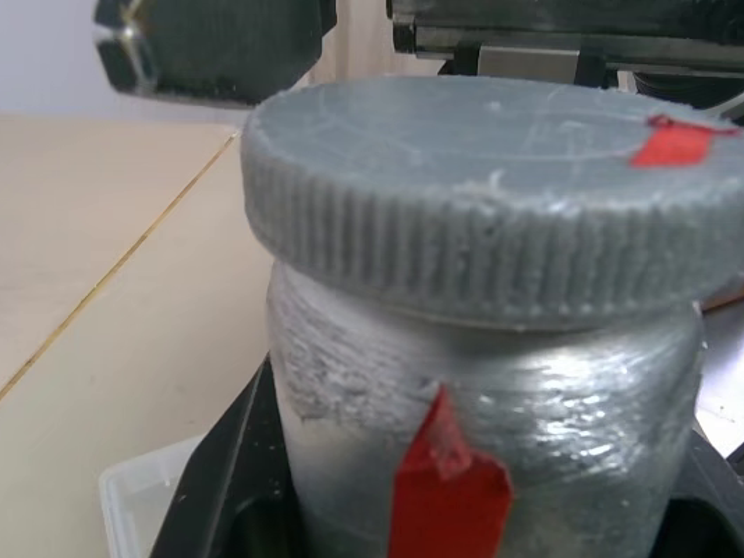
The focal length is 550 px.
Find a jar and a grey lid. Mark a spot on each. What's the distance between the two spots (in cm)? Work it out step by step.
Jar: pixel (471, 237), depth ≈ 4.8 cm
Grey lid: pixel (461, 198), depth ≈ 4.7 cm
Difference across the image ≈ 0.3 cm
Depth difference = 4.8 - 4.7 = 0.1 cm
Distance = sqrt(difference across the image^2 + depth difference^2) = sqrt(0.3^2 + 0.1^2) = 0.3 cm
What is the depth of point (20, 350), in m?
0.302
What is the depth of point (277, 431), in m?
0.068
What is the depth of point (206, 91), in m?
0.064
